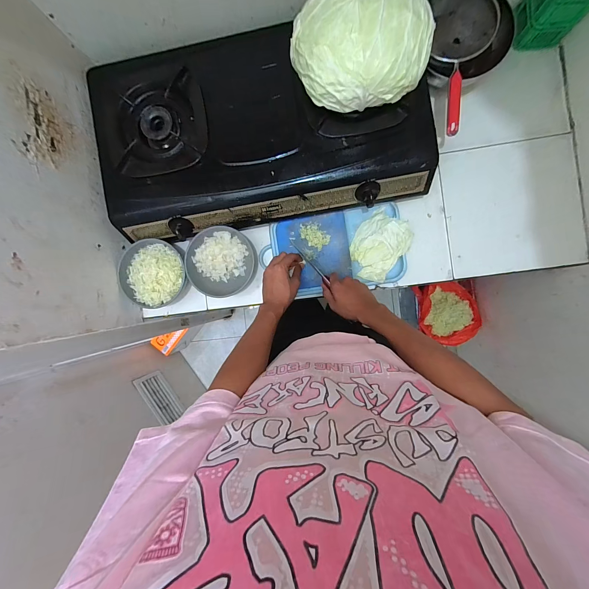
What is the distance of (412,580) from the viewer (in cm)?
16.5

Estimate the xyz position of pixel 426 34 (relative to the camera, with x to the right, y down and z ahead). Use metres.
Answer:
(0.212, -0.415, 0.455)

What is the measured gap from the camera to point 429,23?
45.1 cm

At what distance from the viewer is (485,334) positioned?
1082mm

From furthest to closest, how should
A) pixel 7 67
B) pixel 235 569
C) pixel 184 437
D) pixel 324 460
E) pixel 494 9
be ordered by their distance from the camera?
pixel 494 9 > pixel 7 67 > pixel 184 437 > pixel 324 460 > pixel 235 569

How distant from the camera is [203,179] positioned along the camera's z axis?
0.606 metres

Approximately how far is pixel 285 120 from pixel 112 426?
108.2 centimetres

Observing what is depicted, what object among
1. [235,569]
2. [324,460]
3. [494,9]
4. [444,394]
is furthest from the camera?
[494,9]

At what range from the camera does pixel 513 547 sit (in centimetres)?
18.7

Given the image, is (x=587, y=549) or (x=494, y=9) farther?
(x=494, y=9)

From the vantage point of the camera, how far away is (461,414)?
1.060 ft

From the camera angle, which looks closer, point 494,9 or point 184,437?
point 184,437

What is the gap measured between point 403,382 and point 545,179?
0.745 metres

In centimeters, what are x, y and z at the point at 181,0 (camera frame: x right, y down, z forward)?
(-23.4, -61.0, 58.9)

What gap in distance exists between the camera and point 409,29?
1.450ft

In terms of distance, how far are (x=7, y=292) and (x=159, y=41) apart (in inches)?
24.22

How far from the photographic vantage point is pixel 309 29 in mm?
465

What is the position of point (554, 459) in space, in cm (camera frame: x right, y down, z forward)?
(24.9, 15.8, 27.4)

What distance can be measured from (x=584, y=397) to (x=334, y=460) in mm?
855

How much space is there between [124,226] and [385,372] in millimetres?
615

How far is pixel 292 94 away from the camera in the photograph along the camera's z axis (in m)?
0.586

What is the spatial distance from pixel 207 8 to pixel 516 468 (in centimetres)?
91.6

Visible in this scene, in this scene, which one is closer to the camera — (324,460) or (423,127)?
(324,460)
